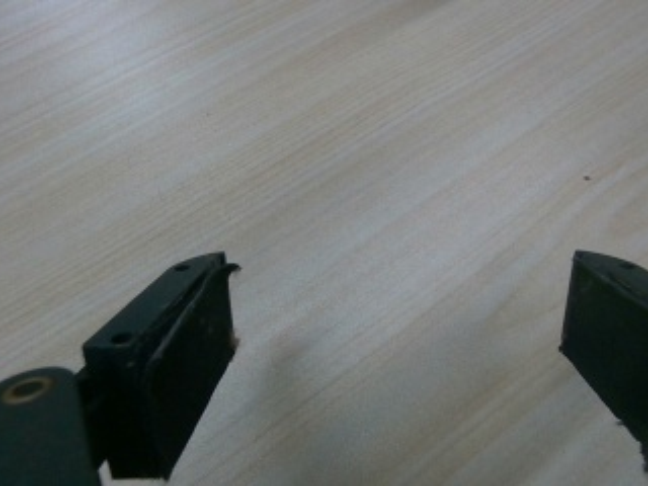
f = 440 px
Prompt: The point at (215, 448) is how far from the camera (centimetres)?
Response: 11.6 cm.

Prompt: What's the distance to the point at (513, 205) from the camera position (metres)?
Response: Close to 0.136 m.

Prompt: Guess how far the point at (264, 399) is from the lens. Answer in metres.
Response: Its depth is about 0.120 m.

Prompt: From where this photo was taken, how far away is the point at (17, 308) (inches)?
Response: 5.5 in.

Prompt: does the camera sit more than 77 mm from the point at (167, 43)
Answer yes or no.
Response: yes

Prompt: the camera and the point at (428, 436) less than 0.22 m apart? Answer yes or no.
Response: yes

